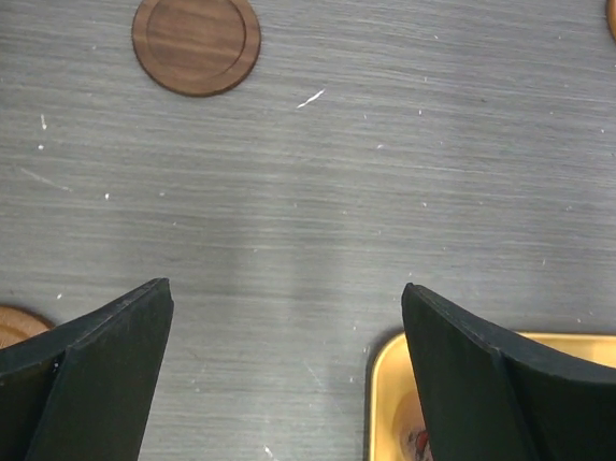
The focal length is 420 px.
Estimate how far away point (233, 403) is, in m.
0.283
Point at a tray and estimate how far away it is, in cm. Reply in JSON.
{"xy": [391, 377], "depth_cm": 29.2}
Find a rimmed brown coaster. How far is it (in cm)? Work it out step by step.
Pixel: (196, 30)
Edges: (132, 39), (260, 39)
Apparent size = 260 - 132 = 128 px
Physical size: about 9.0 cm
Distance from the camera = focal length * physical size / apparent size = 420 * 9.0 / 128 = 29.5 cm
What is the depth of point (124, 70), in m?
0.295
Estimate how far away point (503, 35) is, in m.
0.333
